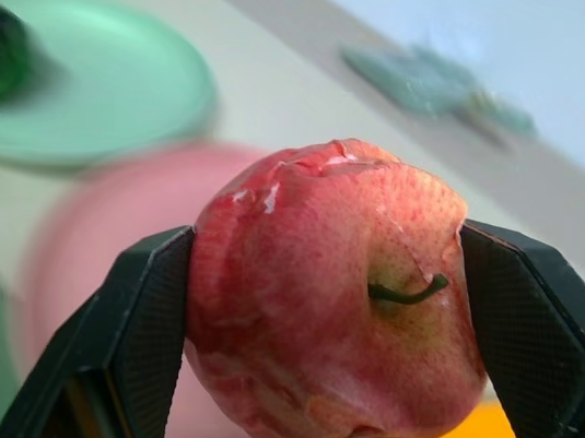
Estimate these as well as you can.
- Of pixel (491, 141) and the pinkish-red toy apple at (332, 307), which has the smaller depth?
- The pinkish-red toy apple at (332, 307).
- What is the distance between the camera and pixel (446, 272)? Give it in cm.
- Roughly 9.4cm.
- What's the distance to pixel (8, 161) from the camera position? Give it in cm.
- Roughly 22.9cm.
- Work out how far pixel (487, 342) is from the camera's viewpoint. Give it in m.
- Roughly 0.086m.
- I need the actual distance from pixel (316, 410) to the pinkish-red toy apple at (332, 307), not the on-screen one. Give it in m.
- Roughly 0.019m.
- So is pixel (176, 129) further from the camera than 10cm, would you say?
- Yes.
